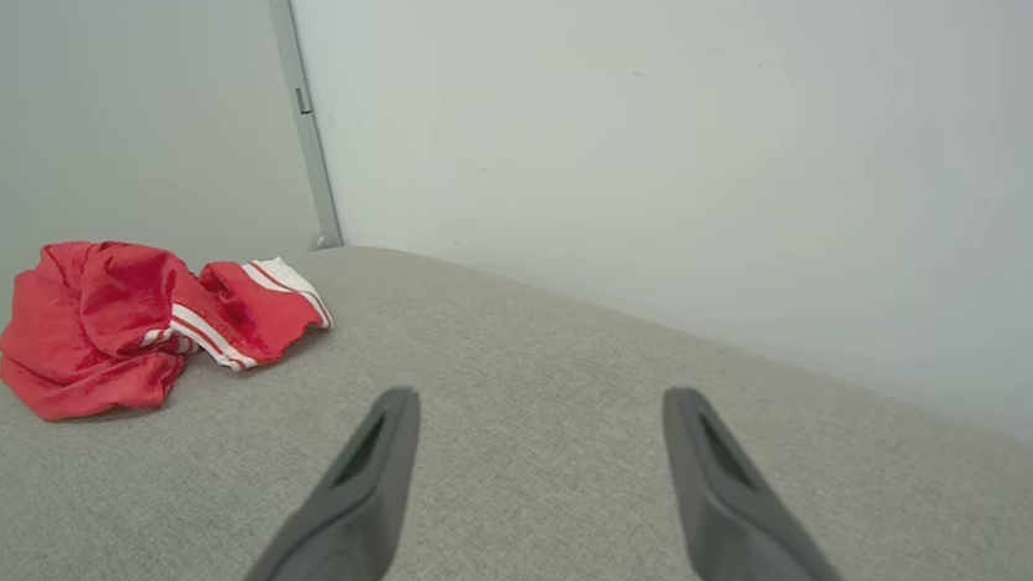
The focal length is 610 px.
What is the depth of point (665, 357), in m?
0.431
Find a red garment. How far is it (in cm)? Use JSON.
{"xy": [113, 310], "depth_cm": 42.0}
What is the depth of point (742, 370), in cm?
41.7
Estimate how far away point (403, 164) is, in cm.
84.3
